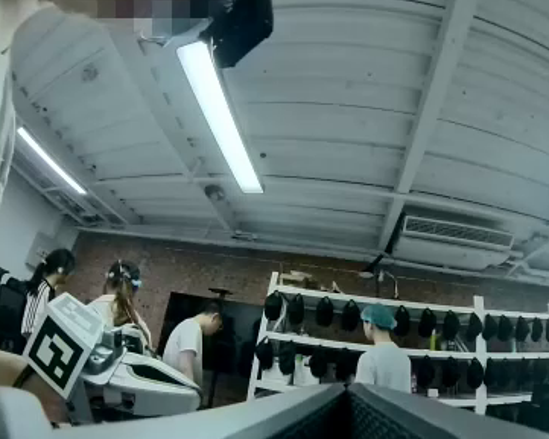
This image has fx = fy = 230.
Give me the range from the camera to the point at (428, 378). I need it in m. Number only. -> 1.211
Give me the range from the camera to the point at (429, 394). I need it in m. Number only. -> 1.202
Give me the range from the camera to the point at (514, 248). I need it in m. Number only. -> 1.827
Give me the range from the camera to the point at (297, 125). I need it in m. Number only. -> 1.817
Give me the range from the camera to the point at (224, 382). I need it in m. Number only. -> 2.226
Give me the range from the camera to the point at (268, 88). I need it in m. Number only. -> 1.638
